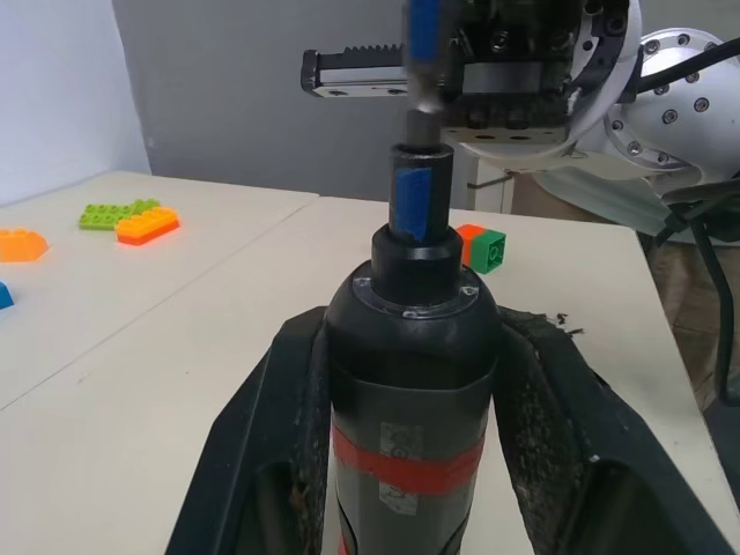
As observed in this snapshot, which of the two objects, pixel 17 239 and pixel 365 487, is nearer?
pixel 365 487

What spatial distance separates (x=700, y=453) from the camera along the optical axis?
0.240 meters

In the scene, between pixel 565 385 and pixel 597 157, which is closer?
pixel 565 385

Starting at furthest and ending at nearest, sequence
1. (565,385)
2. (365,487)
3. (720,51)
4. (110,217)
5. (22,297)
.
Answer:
(110,217), (22,297), (720,51), (365,487), (565,385)

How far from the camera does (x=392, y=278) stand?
77 millimetres

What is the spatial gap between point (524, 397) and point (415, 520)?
0.129 ft

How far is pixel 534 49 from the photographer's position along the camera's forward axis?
0.401 ft

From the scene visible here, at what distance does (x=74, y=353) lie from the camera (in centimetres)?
34.5

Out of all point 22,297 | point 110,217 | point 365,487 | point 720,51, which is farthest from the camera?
point 110,217

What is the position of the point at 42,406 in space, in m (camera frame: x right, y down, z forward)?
(-0.211, 0.081, 0.294)

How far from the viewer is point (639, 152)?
0.198 metres

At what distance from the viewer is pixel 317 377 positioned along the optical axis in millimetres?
73

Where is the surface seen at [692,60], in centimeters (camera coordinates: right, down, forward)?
(12.2, -8.4, 17.2)

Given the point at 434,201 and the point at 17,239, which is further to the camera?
the point at 17,239

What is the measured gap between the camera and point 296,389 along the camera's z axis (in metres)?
0.067

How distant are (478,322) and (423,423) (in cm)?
2.0

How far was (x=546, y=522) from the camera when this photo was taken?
0.225 ft

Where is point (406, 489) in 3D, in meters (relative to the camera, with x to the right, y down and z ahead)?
(0.007, 0.041, 0.089)

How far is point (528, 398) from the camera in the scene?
7.3 cm

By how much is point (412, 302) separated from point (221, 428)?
0.035 m

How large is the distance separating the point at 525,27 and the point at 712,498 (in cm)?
22.9

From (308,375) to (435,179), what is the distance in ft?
0.118
